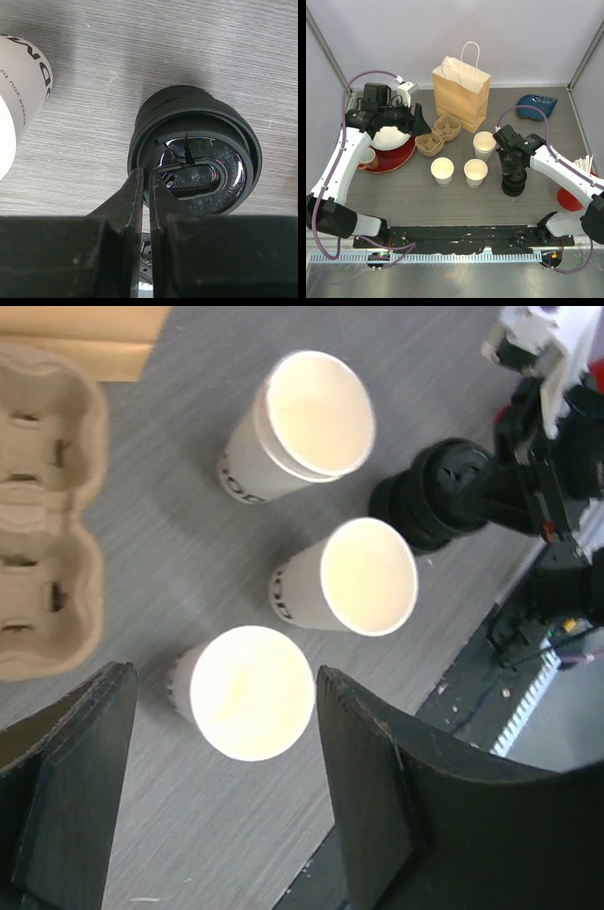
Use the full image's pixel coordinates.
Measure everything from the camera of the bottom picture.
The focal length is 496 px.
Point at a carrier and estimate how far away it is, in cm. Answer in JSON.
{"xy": [14, 508], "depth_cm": 30.5}
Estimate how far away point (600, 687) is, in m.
0.63
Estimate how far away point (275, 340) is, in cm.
48.2
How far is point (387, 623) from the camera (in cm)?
37.4
